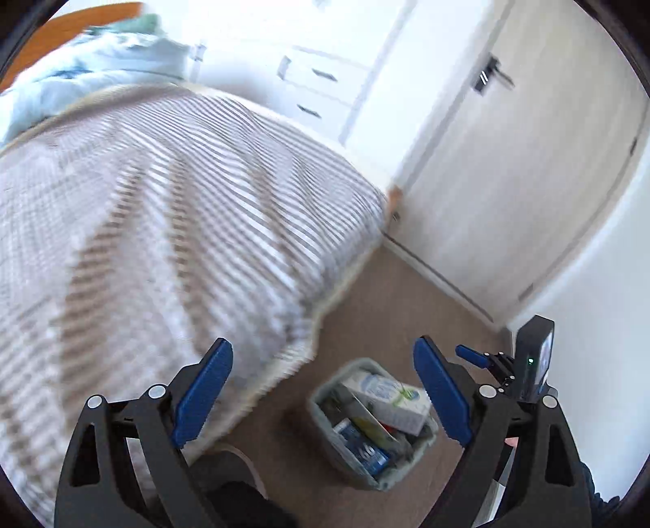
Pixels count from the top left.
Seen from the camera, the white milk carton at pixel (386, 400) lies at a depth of 43.2 cm.
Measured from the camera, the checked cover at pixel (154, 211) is 20.8 cm away.
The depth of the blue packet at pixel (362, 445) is 41.0 cm.
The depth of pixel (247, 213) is 26.5 cm.
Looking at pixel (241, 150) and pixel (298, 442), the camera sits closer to pixel (241, 150).
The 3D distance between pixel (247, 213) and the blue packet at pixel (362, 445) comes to 46.5 cm.
